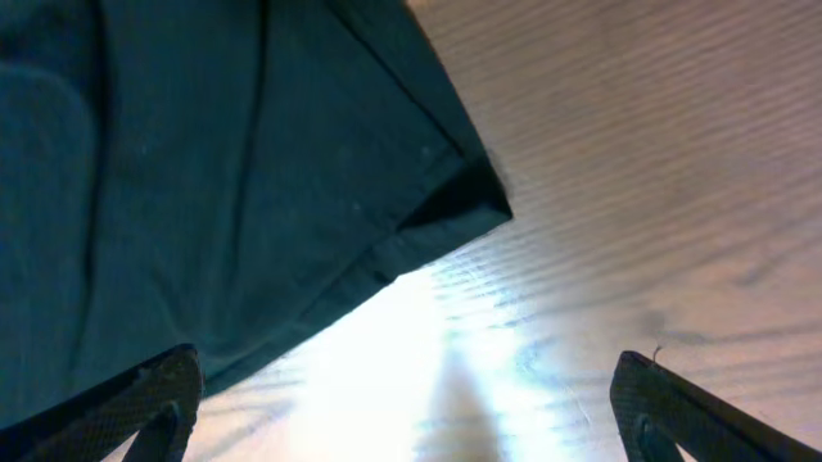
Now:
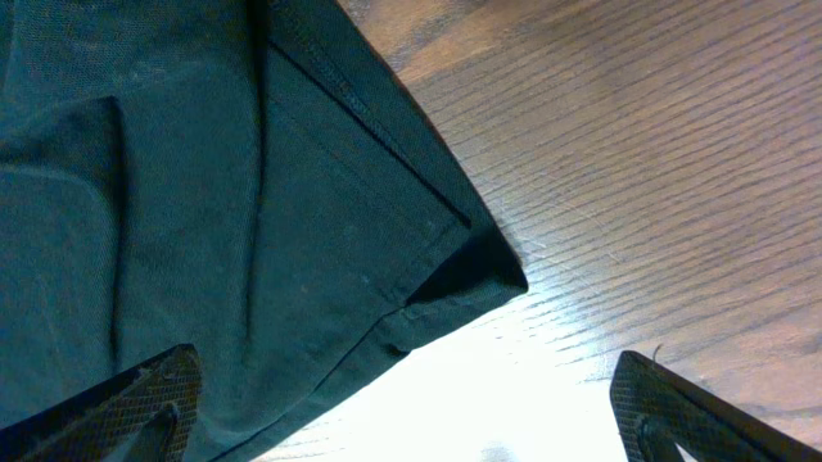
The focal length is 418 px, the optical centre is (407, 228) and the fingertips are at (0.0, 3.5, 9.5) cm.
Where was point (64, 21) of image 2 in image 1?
out of view
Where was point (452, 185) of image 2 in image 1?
[449, 114]
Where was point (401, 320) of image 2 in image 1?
[390, 247]
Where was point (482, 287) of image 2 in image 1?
[473, 211]
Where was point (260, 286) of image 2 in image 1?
[249, 208]
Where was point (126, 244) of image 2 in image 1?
[107, 158]
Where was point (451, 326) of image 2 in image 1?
[438, 253]
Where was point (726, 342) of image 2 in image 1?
[678, 275]
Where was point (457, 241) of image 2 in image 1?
[449, 170]
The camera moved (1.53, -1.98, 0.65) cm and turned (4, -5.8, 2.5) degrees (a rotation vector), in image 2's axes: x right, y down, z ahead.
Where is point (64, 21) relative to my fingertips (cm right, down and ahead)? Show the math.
In image 1: out of view, so can't triangulate
Depth ≈ 14.7 cm
Right of the camera ≈ -12.2 cm
Down from the camera ≈ -7.4 cm
Offset = (right, down, depth) − fingertips = (-12.2, -7.4, 14.7) − (0.0, 3.5, 9.5) = (-12.2, -10.9, 5.2) cm
Between the fingers? no
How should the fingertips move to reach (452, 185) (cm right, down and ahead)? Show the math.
In image 1: (449, 114)
Lens distortion: small
Corrected for the turn = (449, 114) rotated by (-4, 5.8, -2.5) degrees = (487, 141)
Shift in y = 141 − 185 = -44 px
Pixels from centre = 141 − 228 = -87 px
Depth = (focal length × move down − pixels from centre × move ahead) / shift = (418 × (-1.98) − (-87) × 0.65) / (-44) = (-827.64 − (-56.55)) / (-44) = -771.09 / (-44) = 17.5 cm
Right of the camera = (x − centre x) × depth / focal length = (452 − 407) × 17.5 / 418 = 1.9 cm
Down from the camera = (y − centre y) × depth / focal length = (185 − 228) × 17.5 / 418 = -1.8 cm
Offset = (right, down, depth) − fingertips = (1.9, -1.8, 17.5) − (0.0, 3.5, 9.5) = (1.9, -5.3, 8.0) cm
Between the fingers? no
